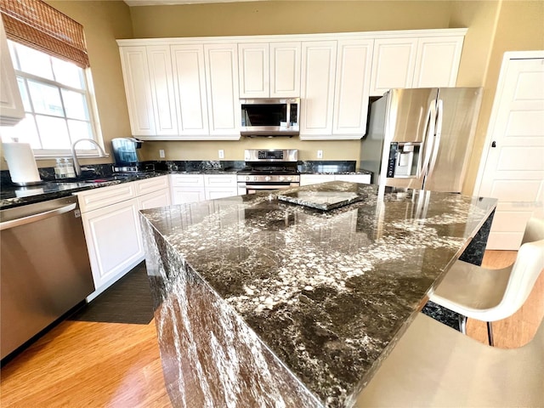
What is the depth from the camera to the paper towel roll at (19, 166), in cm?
160.5
